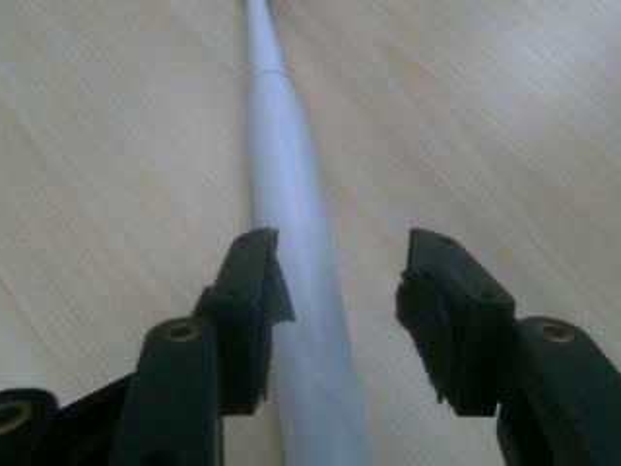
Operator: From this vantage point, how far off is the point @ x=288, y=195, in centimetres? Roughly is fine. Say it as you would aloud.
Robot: Fourteen centimetres.
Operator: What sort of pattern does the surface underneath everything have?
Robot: It has a light wood-grain pattern.
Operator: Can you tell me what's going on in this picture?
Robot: A dark two-fingered gripper is positioned over a long, pale, tapered object lying on a light wood-look surface.
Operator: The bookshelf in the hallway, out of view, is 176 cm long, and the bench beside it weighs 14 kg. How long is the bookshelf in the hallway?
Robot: The bookshelf in the hallway is 176 cm long.
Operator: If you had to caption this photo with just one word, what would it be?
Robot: Gripper
